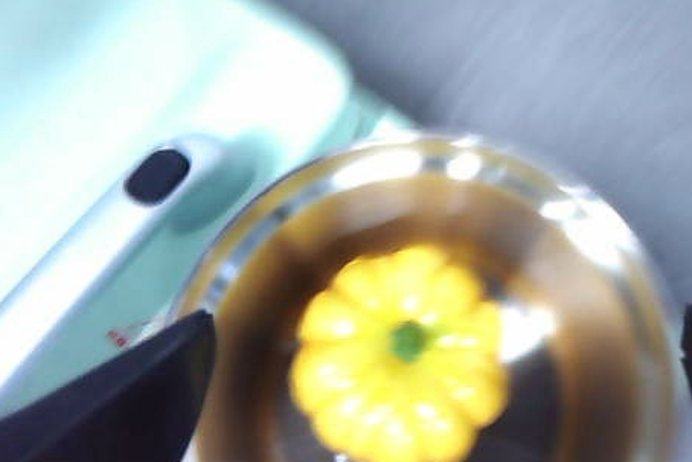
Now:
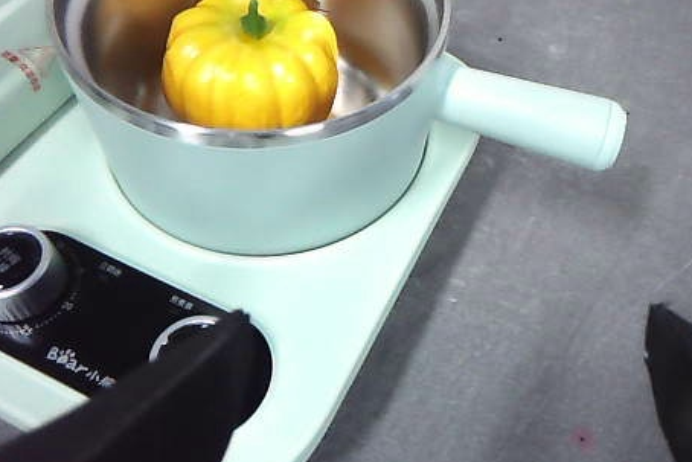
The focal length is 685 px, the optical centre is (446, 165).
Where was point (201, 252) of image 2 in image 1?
out of view
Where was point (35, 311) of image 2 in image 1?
out of view
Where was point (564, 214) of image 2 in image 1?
out of view
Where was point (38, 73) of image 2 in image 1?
hidden
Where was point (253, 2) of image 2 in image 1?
[408, 331]
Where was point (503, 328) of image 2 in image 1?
out of view
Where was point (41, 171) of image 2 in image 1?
hidden
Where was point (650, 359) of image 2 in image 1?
on the gripper
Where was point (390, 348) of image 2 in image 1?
out of view
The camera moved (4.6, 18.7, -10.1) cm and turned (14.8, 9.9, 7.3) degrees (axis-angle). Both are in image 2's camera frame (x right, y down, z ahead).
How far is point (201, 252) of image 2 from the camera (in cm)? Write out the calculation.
In image 1: out of view, so can't triangulate
Depth ≈ 30.1 cm
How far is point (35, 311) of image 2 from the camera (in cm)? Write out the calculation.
In image 1: out of view, so can't triangulate
Depth ≈ 26.8 cm
